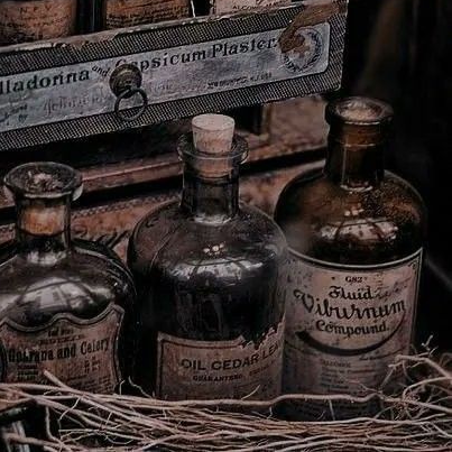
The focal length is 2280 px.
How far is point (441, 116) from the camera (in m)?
1.665
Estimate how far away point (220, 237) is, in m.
1.372
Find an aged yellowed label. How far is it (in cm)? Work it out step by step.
Pixel: (346, 326)
Edges: (296, 412), (420, 250)
Apparent size = sqrt((420 - 296)^2 + (412 - 250)^2) = 204 px
Real size: about 12.9 cm
Depth = focal length * real size / apparent size = 2280 * 12.9 / 204 = 144.2 cm
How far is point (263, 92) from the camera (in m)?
1.465
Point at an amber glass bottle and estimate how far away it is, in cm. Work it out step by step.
Pixel: (349, 264)
Edges: (338, 416), (365, 98)
Apparent size = sqrt((365 - 338)^2 + (416 - 98)^2) = 319 px
Real size: about 20.2 cm
Depth = focal length * real size / apparent size = 2280 * 20.2 / 319 = 144.4 cm
